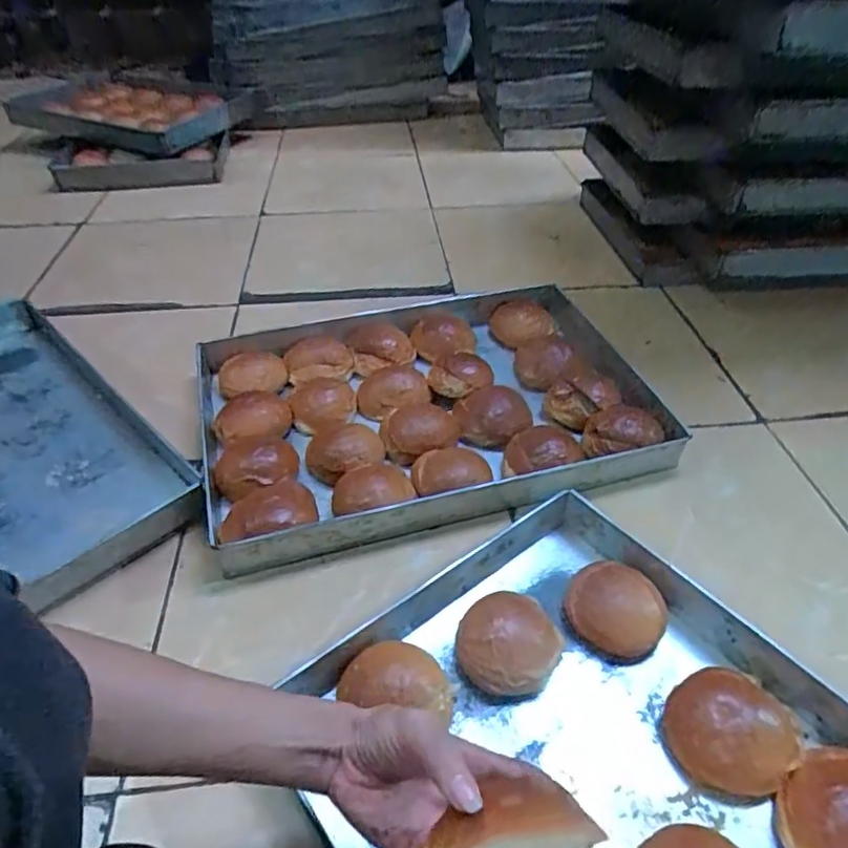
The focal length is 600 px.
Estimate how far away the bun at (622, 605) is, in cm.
62.0
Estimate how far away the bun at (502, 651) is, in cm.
59.3
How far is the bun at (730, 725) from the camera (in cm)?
53.4
